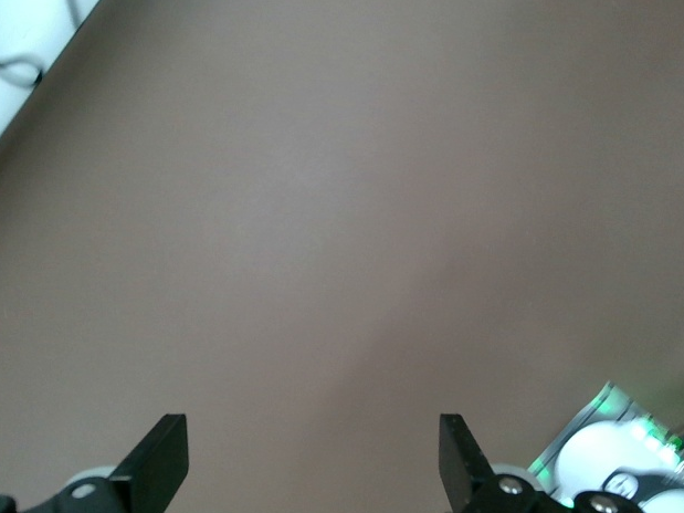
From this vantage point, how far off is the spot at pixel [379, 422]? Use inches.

Somewhere near 25.5 inches.

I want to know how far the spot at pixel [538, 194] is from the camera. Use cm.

I'd say 62.2 centimetres.

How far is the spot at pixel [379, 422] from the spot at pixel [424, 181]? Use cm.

It's about 36.7 centimetres.

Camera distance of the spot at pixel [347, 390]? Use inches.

Estimated at 25.4 inches.

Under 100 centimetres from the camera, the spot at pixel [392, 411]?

Yes.

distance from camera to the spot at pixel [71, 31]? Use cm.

59.8 centimetres from the camera.

